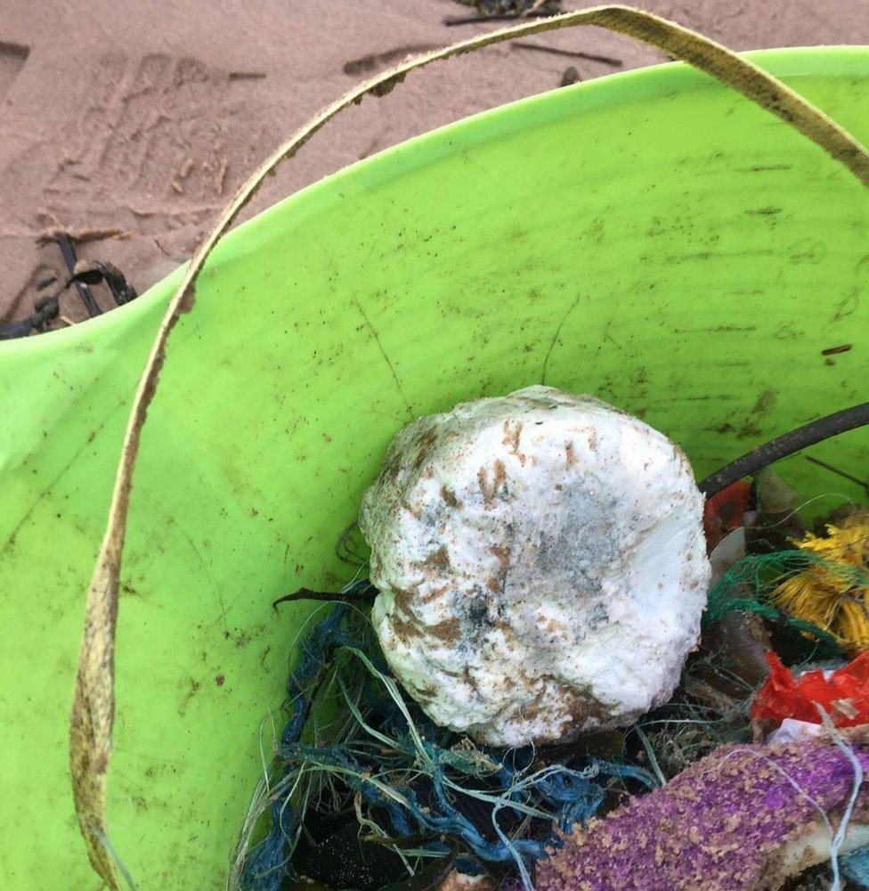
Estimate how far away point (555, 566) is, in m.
0.268
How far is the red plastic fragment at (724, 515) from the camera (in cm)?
33.6
